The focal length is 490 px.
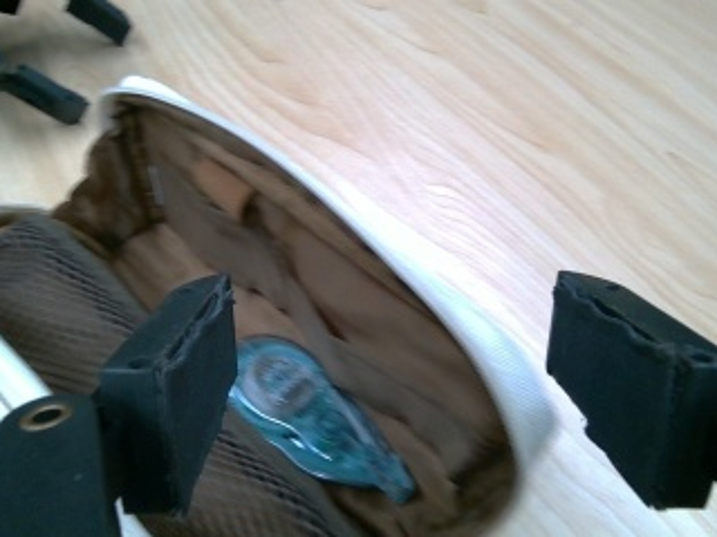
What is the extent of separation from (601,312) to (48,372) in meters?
0.169

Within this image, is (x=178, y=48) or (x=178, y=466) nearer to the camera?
(x=178, y=466)

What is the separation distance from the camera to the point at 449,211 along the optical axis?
0.276 meters

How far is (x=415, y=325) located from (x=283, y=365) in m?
0.087

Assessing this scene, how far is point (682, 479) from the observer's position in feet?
0.233

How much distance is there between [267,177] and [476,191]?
15.9cm

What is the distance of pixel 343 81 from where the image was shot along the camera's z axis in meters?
0.331

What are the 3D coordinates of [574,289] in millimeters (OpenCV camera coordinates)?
(40, 4, 91)

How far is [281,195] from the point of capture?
0.522 ft

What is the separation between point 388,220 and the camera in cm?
27.2

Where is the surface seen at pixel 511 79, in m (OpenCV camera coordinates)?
(0.105, -0.130, 0.335)

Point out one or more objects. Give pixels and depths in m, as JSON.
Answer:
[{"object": "pouch", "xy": [278, 316], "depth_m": 0.227}]

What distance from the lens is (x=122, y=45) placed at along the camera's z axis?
348mm

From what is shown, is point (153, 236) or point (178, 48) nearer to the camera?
point (153, 236)

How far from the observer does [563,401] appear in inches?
8.75

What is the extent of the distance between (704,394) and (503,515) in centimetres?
9.0

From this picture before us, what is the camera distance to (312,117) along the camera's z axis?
313mm

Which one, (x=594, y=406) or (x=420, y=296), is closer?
(x=594, y=406)
